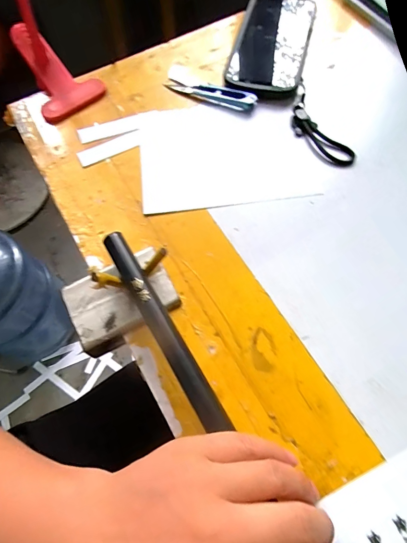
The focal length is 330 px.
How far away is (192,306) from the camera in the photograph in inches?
10.49

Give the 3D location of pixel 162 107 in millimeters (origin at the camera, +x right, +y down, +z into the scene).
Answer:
(-44, -177, 357)

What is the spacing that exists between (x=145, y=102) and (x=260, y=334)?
0.275 metres

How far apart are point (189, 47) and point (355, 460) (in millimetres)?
434

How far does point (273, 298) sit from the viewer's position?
26.7cm

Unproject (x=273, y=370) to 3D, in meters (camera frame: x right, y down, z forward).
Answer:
(0.051, 0.073, 0.246)

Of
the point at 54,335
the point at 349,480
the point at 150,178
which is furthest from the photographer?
the point at 54,335

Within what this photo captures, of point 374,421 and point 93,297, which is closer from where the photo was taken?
point 374,421

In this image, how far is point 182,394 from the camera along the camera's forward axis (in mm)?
241

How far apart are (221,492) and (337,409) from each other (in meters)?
0.110

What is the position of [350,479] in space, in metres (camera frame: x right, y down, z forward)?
(0.095, 0.135, 0.218)

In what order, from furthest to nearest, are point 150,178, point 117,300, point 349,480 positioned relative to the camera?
point 150,178 → point 117,300 → point 349,480

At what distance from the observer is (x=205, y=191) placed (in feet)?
1.125

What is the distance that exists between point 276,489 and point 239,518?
0.026m

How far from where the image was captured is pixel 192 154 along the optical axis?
1.142ft

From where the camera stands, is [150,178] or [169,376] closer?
[169,376]

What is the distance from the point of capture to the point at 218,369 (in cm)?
24.7

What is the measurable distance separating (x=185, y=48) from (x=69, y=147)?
0.598 ft

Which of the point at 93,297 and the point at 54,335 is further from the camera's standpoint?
the point at 54,335

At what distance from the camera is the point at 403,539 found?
0.205m

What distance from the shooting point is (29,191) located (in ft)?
3.803

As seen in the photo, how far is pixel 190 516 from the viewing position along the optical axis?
15.6cm

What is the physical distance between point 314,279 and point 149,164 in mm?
193
